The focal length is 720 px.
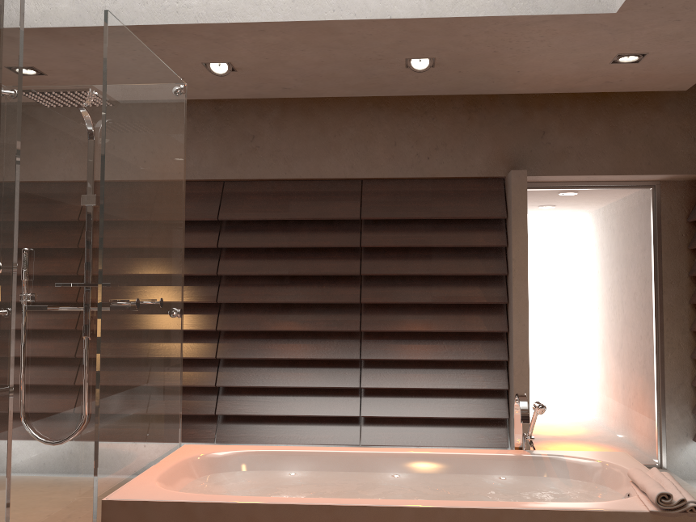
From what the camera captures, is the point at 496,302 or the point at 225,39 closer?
the point at 225,39

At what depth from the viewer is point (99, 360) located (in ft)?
8.13

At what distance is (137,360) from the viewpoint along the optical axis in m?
2.82

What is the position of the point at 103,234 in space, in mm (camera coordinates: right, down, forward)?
(-849, -91, 2499)

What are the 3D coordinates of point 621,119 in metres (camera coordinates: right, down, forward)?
(1.85, -0.96, 4.80)

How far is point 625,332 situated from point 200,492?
335 cm

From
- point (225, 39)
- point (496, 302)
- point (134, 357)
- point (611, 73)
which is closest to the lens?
point (134, 357)

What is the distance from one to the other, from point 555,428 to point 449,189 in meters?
1.84

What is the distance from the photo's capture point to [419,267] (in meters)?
4.82

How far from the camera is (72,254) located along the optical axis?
3425 mm

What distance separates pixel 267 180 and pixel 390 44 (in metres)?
1.66

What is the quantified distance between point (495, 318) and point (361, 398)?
1.04 meters

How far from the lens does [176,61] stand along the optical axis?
159 inches

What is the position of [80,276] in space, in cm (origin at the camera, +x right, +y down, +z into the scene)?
(-127, 7, 342)

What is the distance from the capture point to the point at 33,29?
355 cm

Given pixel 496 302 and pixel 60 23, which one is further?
pixel 496 302

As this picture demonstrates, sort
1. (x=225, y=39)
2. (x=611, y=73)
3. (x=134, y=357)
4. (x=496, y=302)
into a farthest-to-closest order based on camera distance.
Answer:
(x=496, y=302) → (x=611, y=73) → (x=225, y=39) → (x=134, y=357)

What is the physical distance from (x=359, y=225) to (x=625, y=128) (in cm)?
191

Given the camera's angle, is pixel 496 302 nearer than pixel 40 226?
No

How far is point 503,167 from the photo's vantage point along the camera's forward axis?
485cm

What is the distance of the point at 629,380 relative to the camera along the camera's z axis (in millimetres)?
4995

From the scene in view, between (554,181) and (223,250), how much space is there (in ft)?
7.81

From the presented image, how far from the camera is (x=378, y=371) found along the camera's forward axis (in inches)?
191
